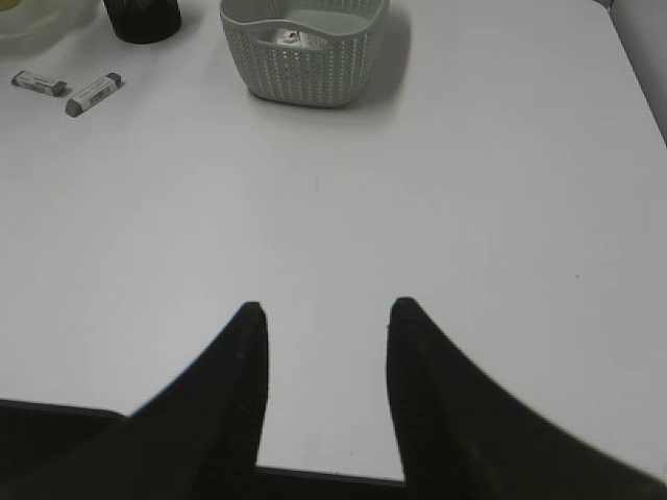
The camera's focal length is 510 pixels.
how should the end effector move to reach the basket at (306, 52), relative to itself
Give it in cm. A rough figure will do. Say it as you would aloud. one centimetre to the left, three centimetres up and thirty-eight centimetres forward
